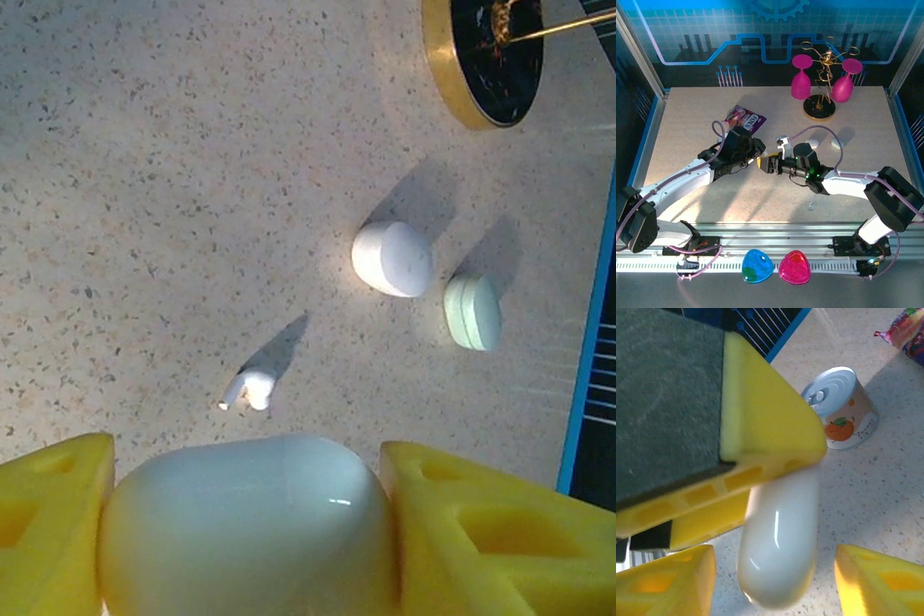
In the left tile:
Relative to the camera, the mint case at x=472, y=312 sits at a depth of 40.7 cm.
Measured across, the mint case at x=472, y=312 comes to 4.2 cm.
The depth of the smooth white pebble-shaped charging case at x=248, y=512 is 7.1 cm.
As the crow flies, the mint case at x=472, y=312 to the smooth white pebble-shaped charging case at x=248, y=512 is 37.4 cm.
